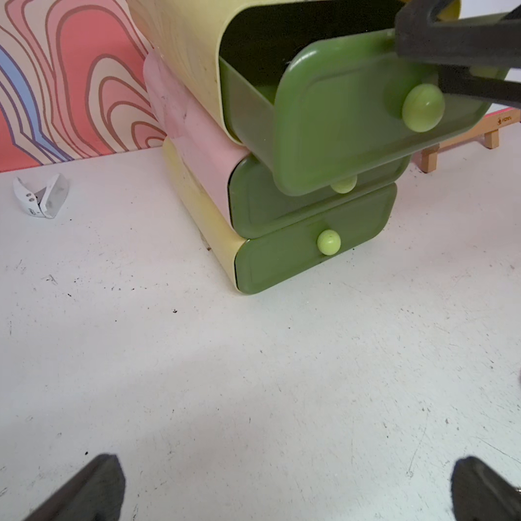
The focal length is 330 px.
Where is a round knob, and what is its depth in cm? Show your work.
Location: (422, 111)
Edge pixels: (405, 99), (442, 117)
Apparent span = sqrt((442 - 405)^2 + (117 - 99)^2) = 41 px
Actual span ≈ 2.4 cm
Distance from the camera = focal length * actual span / apparent span = 330 * 2.4 / 41 = 19.3 cm
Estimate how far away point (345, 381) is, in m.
0.292
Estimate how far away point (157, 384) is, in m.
0.278
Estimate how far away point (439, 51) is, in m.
0.136
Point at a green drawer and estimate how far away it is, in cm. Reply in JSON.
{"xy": [281, 254], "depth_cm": 31.2}
